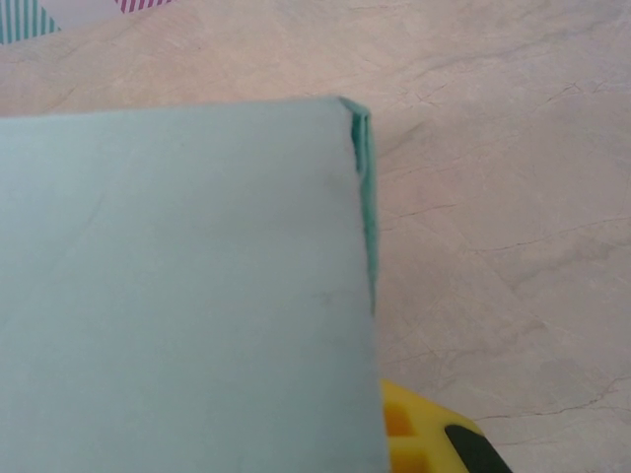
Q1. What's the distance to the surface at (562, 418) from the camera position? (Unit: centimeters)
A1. The camera is 17.3 cm from the surface at (562, 418).

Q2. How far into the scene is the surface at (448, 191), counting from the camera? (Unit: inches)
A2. It's 9.5 in away.

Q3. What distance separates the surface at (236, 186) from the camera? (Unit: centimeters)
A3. It's about 6.1 cm away.

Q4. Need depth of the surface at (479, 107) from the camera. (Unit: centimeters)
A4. 26.6 cm from the camera.

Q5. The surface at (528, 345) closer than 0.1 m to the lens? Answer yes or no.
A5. no

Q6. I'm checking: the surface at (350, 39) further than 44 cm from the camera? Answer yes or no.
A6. no

